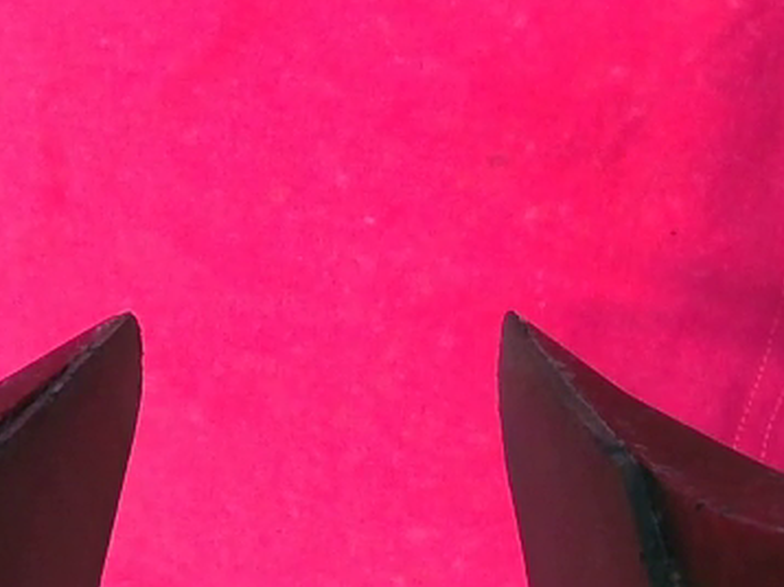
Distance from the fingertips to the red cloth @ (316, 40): 108mm.
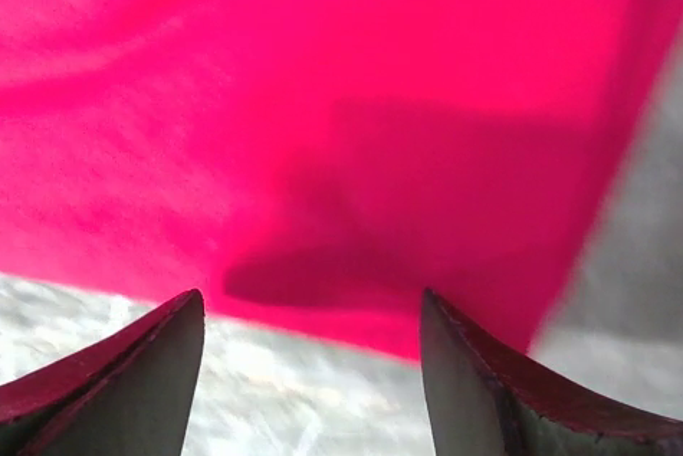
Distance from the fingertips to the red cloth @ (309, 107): 52mm.
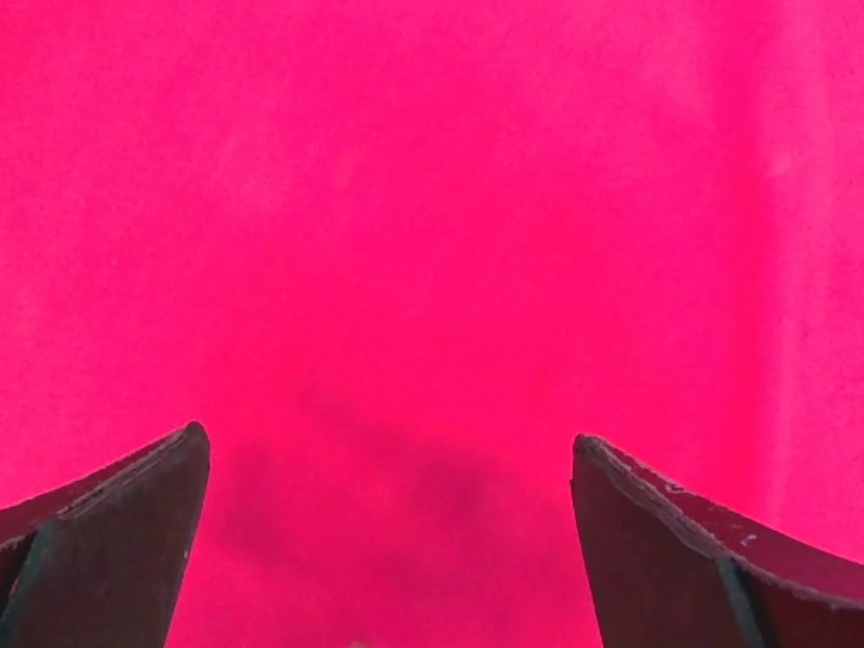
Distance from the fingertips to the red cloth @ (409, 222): 91mm.
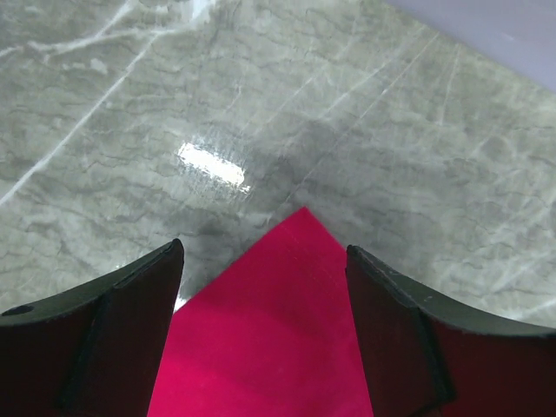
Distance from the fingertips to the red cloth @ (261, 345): 60mm.
